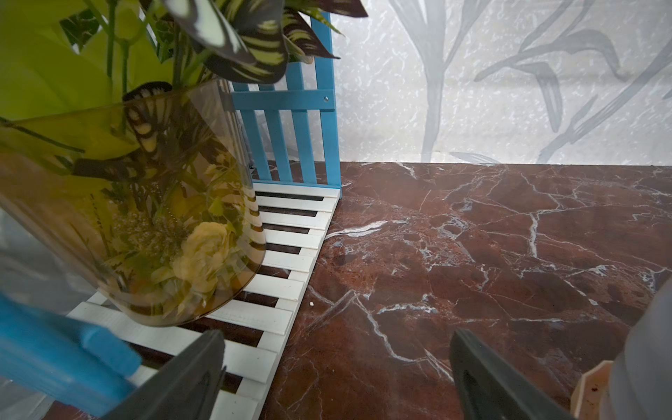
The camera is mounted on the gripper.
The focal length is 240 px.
the point at 510,204 depth estimate (metres) ... 0.33
the point at 393,117 depth estimate (metres) ... 0.43
the point at 104,110 depth estimate (metres) ... 0.12
the point at 394,57 depth estimate (metres) ... 0.38
the point at 318,68 depth estimate (metres) ... 0.26
the point at 334,309 depth estimate (metres) ... 0.23
the point at 382,266 range from camera (metres) ... 0.26
Euclidean the point at 104,110–the point at 510,204 (metres) ... 0.42
